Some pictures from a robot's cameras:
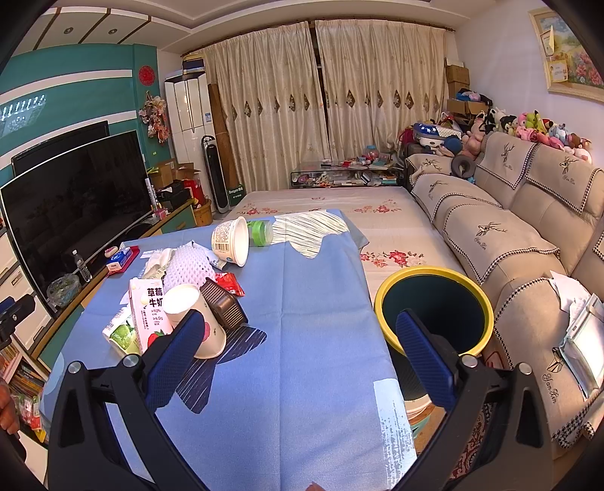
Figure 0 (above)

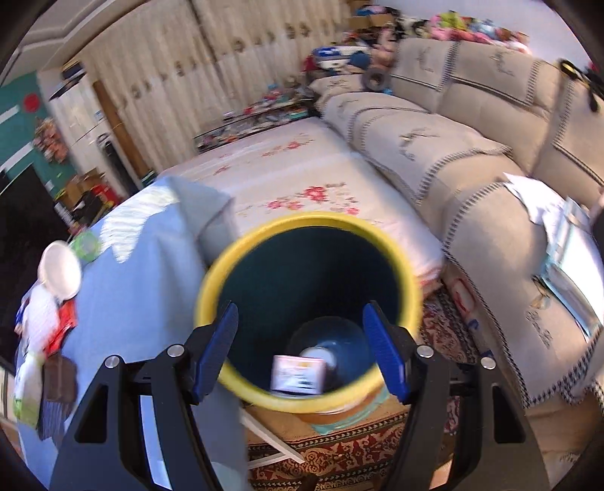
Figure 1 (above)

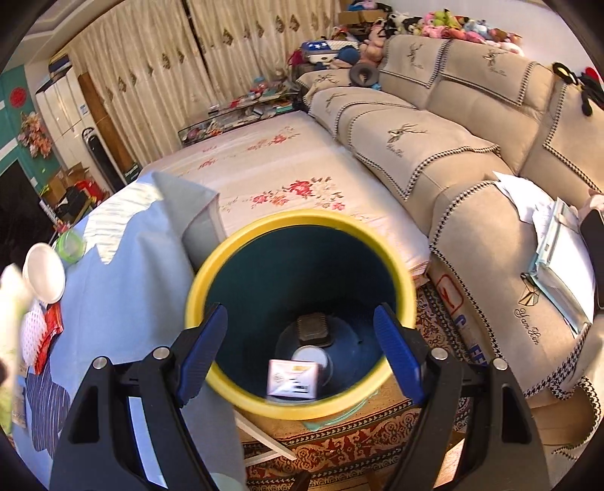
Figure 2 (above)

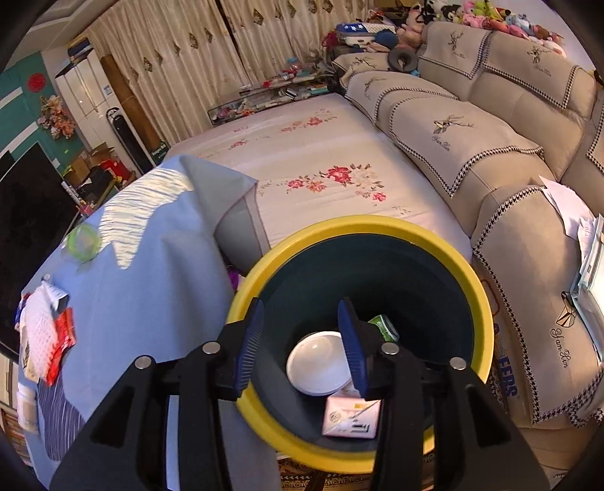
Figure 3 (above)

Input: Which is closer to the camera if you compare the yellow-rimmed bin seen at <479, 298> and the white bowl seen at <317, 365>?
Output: the yellow-rimmed bin
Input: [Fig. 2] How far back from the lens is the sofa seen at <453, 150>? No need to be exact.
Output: 67 centimetres
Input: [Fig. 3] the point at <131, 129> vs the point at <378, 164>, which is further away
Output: the point at <131, 129>
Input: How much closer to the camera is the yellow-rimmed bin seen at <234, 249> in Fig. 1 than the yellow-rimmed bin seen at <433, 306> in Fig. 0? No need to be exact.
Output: 16 centimetres
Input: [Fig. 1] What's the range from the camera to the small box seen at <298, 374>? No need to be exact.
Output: 21 centimetres
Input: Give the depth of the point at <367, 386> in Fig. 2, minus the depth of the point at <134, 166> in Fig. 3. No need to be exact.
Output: -172 centimetres
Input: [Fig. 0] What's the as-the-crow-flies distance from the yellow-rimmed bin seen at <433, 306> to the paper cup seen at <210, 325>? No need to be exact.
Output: 45 centimetres
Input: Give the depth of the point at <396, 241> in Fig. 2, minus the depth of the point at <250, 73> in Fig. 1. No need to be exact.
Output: -122 centimetres
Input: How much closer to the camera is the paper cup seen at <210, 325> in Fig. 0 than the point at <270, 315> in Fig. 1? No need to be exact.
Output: 10 centimetres
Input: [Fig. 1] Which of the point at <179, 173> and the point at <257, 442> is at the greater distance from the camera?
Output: the point at <179, 173>
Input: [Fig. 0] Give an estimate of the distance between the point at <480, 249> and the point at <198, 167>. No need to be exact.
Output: 271 centimetres
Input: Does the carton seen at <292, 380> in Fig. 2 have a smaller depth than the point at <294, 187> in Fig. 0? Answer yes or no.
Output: yes
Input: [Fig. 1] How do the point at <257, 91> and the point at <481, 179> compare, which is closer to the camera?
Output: the point at <481, 179>
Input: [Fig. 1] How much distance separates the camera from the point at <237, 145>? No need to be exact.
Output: 198 centimetres
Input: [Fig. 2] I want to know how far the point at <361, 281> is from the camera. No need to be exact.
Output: 29 centimetres
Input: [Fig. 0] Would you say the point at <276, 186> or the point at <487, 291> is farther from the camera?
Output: the point at <276, 186>
